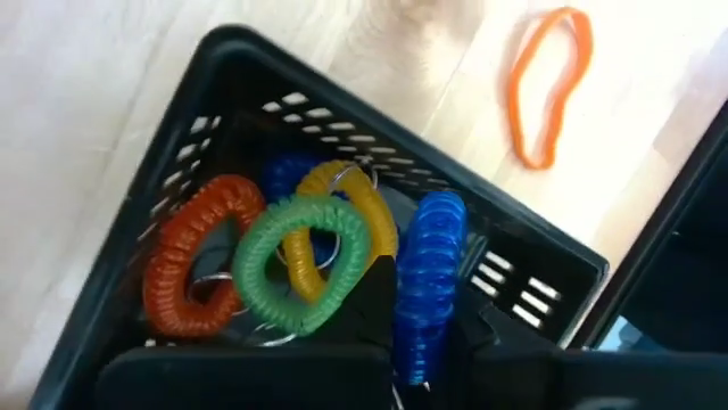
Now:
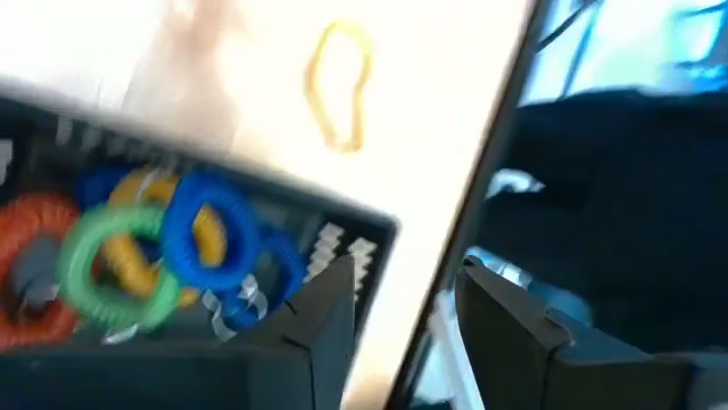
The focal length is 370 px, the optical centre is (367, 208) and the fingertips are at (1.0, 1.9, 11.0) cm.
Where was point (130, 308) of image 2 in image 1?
[293, 312]
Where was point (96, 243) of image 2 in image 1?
[274, 236]
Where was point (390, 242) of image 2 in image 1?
[596, 287]
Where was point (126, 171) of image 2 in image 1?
[316, 163]
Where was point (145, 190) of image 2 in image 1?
[334, 185]
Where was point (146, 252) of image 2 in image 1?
[317, 252]
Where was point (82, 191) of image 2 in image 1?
[269, 179]
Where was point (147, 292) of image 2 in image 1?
[311, 296]
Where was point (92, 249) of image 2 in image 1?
[270, 244]
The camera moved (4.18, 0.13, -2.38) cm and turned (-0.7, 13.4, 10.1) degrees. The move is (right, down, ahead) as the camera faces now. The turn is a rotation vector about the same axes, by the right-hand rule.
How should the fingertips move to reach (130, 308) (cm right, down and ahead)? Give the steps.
Match in image 1: (293, 312)
Lens distortion: small
With the camera's turn undone = (293, 312) rotated by (0.7, -13.4, -10.1) degrees = (219, 335)
Disparity in x = 219 - 130 = 89 px
Pixels from centre = 219 - 367 = -148 px
Depth = (focal length × move right - pixels from centre × move ahead) / disparity = (370 × 4.18 - (-148) × (-2.38)) / 89 = (1546.6 - 352.24) / 89 = 1194.36 / 89 = 13.4 cm
Right of the camera ≈ -8.7 cm
Down from the camera ≈ 3.7 cm
From the fingertips = (right, down, depth) - fingertips = (-8.7, 3.7, 13.4) - (1.0, 1.9, 11.0) = (-9.7, 1.8, 2.4) cm
Is that point where the fingertips would close? no
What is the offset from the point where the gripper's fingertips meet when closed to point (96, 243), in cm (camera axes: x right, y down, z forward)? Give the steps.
Match in image 1: (274, 236)
Lens distortion: small
With the camera's turn undone = (274, 236) rotated by (0.7, -13.4, -10.1) degrees = (182, 259)
Disparity in x = 182 - 96 = 86 px
Pixels from centre = 182 - 367 = -185 px
Depth = (focal length × move right - pixels from centre × move ahead) / disparity = (370 × 4.18 - (-185) × (-2.38)) / 86 = (1546.6 - 440.3) / 86 = 1106.3 / 86 = 12.9 cm
Right of the camera ≈ -9.6 cm
Down from the camera ≈ 1.2 cm
From the fingertips = (right, down, depth) - fingertips = (-9.6, 1.2, 12.9) - (1.0, 1.9, 11.0) = (-10.6, -0.7, 1.9) cm
Is that point where the fingertips would close? no
